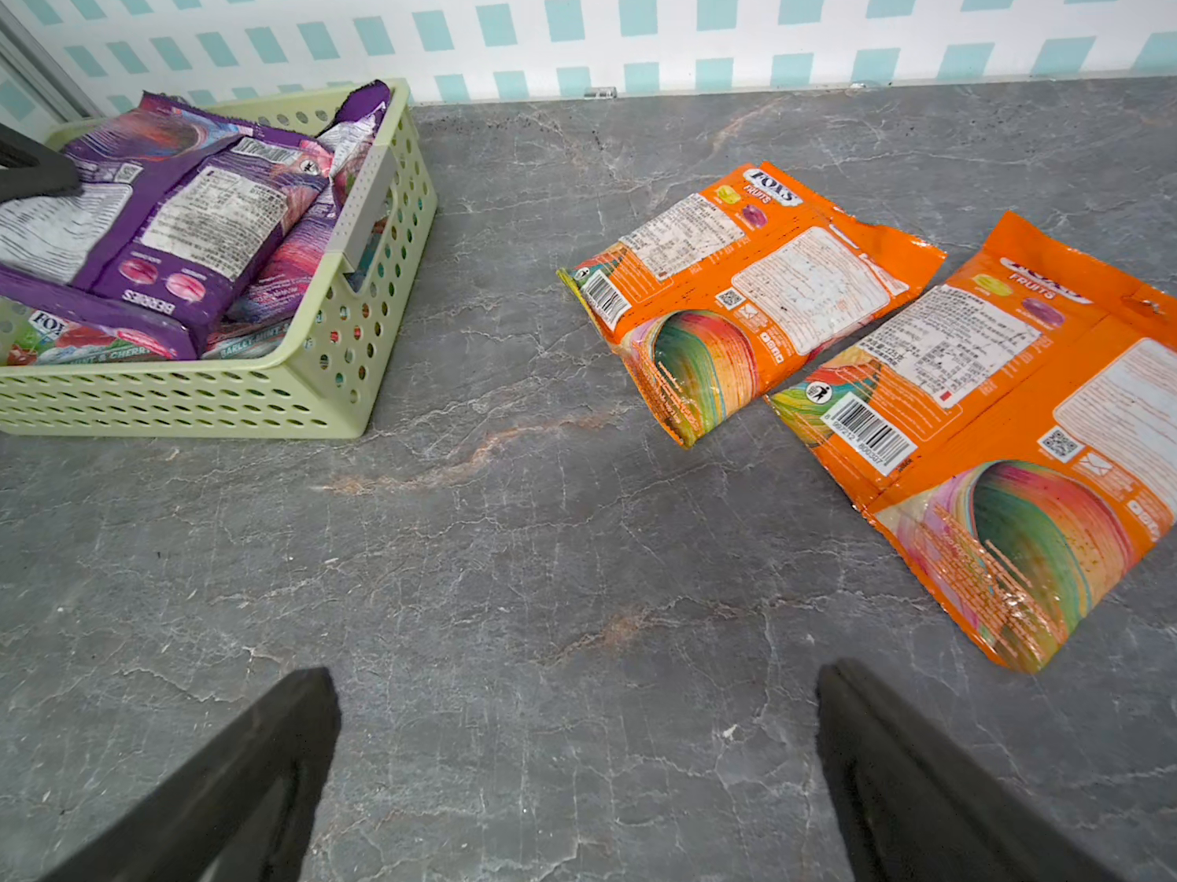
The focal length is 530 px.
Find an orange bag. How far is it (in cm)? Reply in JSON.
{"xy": [1034, 420], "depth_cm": 22.9}
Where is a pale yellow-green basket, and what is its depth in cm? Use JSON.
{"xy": [63, 404], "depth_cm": 30.6}
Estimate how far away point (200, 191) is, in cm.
29.1
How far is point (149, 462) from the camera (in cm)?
33.2
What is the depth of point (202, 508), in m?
0.306
